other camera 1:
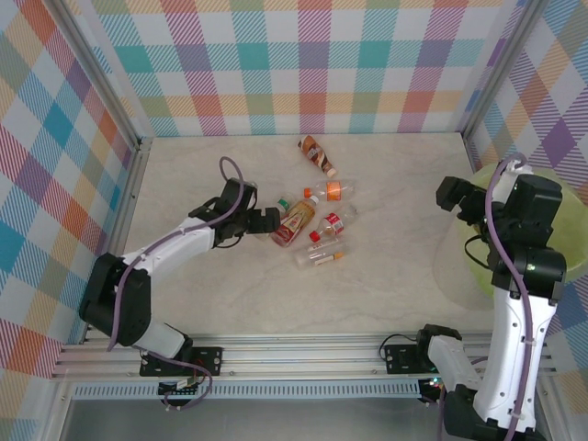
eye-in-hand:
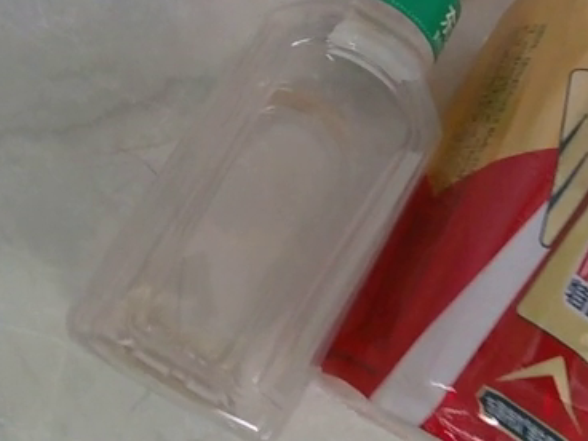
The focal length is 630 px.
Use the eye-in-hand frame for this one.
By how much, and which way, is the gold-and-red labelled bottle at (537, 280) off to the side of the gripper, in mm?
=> Right 59 mm
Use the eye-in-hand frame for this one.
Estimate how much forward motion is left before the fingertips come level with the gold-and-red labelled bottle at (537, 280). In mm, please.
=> Approximately 56 mm
